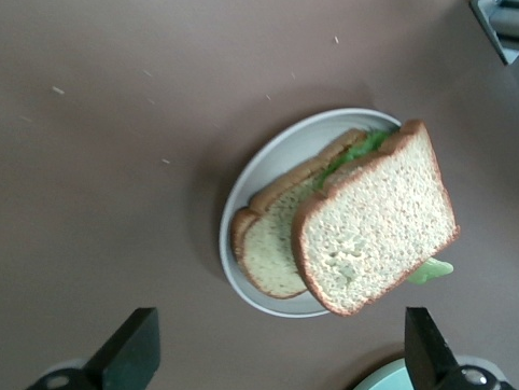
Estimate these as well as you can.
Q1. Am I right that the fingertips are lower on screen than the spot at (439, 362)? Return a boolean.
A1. False.

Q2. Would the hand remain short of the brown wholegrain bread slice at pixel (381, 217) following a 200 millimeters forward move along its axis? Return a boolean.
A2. False

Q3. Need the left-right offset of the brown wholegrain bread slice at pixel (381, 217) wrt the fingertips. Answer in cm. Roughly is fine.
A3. 7 centimeters right.

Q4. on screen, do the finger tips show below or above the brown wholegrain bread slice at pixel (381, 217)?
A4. Below.

